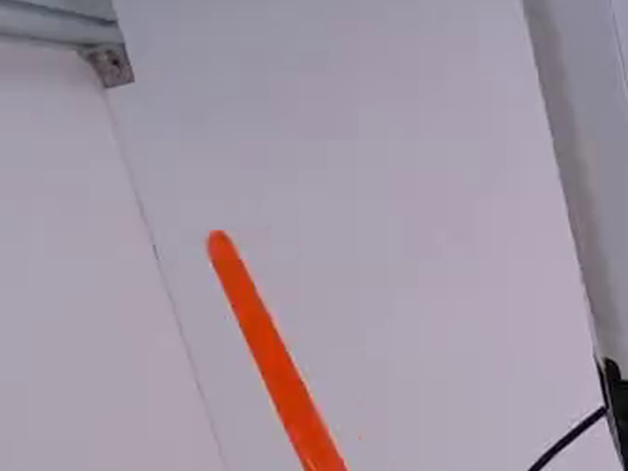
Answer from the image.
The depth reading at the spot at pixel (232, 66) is 82.7 cm.
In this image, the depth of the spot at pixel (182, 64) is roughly 84.0 cm.
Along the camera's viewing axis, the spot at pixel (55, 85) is 77.9 cm out.
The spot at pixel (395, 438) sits 86.6 cm from the camera.
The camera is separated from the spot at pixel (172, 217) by 87.1 cm.
